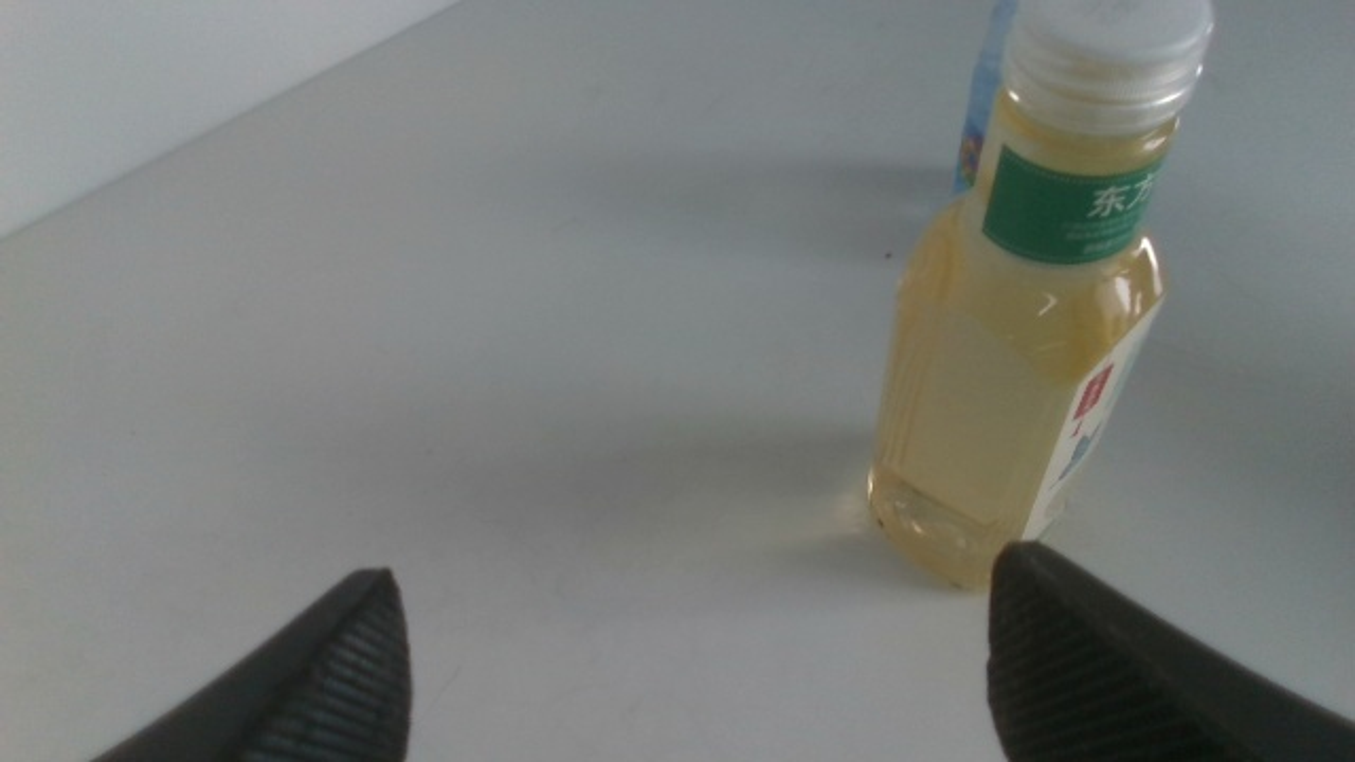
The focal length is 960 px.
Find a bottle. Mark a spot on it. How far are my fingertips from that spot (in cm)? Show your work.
Where the fingertips would meet: pixel (709, 630), depth: about 11.9 cm
Bottle: pixel (1032, 286), depth: about 23.8 cm
Ahead = object depth - fingertip depth = 23.8 - 11.9 = 11.9 cm
Right of the fingertips: about 8.4 cm
Down from the fingertips: about -5.4 cm
Straight-line distance = sqrt(ahead^2 + right^2 + down^2) = sqrt(11.9^2 + 8.4^2 + (-5.4)^2) = 15.5 cm
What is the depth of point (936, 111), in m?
0.510
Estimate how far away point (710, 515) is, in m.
0.367
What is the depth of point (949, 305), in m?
0.257
